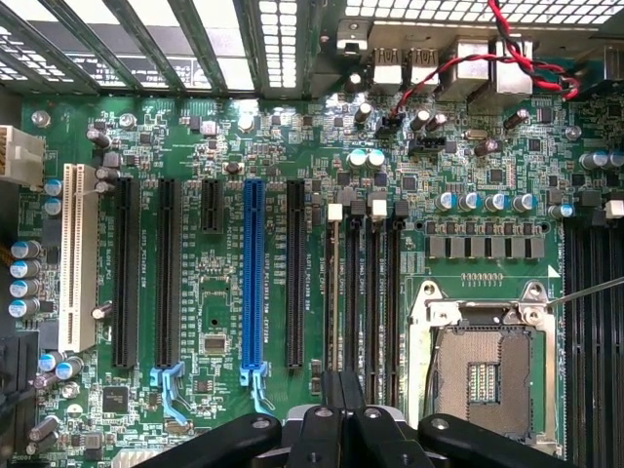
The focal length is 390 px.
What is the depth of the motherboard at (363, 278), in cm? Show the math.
True span: about 27.1 cm
Endpoints: (20, 282), (562, 277)
Span in the image = sqrt((562 - 20)^2 + (282 - 277)^2) = 542 px
Depth = focal length * true span / span in the image = 390 * 27.1 / 542 = 19.5 cm
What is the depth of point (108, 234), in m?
0.191
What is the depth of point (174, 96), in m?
0.194
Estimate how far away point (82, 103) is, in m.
0.191
